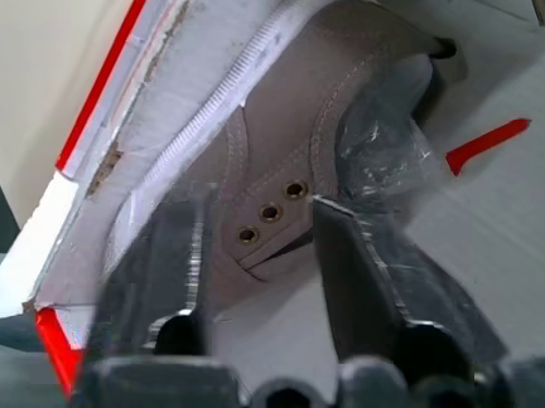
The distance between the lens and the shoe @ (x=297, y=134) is 16.9 cm.
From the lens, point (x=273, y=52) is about 17.4 cm away.
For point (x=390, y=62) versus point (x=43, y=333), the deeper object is point (x=43, y=333).
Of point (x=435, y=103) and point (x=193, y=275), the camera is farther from point (x=435, y=103).
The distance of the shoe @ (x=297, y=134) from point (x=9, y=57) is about 39.7 cm.
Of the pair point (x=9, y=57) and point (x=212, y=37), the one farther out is point (x=9, y=57).
